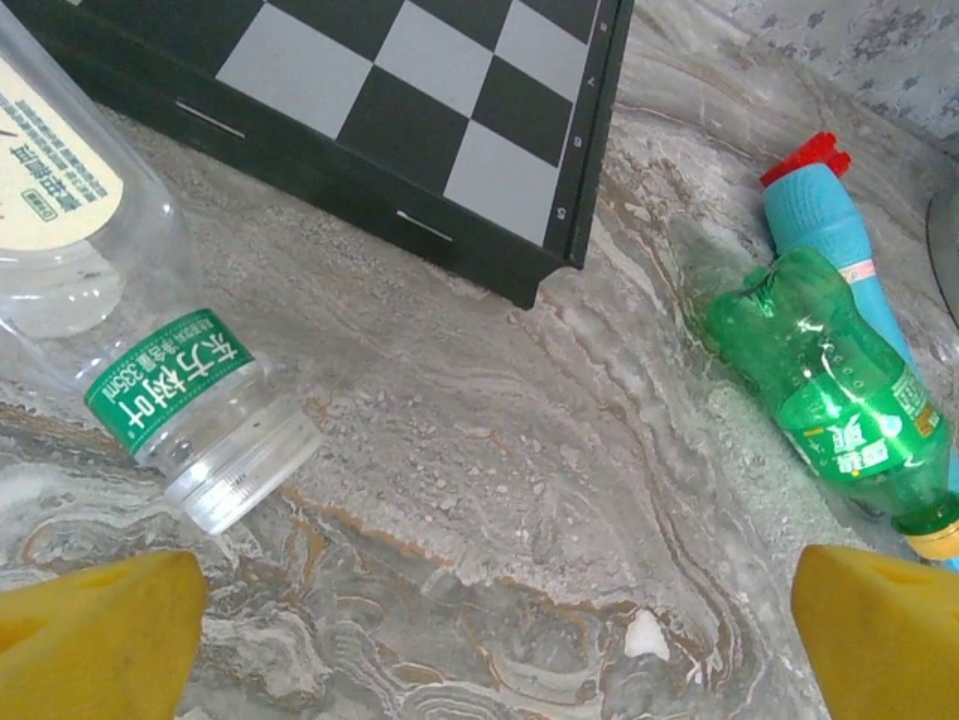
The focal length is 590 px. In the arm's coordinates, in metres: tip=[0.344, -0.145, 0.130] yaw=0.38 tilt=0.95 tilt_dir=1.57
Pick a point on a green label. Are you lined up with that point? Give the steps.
Green label: at (143, 353)
Spot straight below the gripper: (333, 598)
Error right in the picture: about -0.063 m
Error up in the picture: about 0.053 m
Picture right, in the arm's axes = (cos(yaw), sin(yaw)) = (cos(0.38), sin(0.38)) = (0.929, 0.371)
Picture up, in the arm's axes = (-sin(yaw), cos(yaw)) = (-0.371, 0.929)
Move = error right * picture right + error up * picture up = -0.063 * (0.929, 0.371) + 0.053 * (-0.371, 0.929) = (-0.078, 0.026) m
Target = tip + move = (0.344, -0.145) + (-0.078, 0.026) = (0.266, -0.119) m
Length of the move = sqrt((-0.078)^2 + 0.026^2) = 0.082 m
Lined up (within 0.02 m)? 0.082 >= 0.02, so no
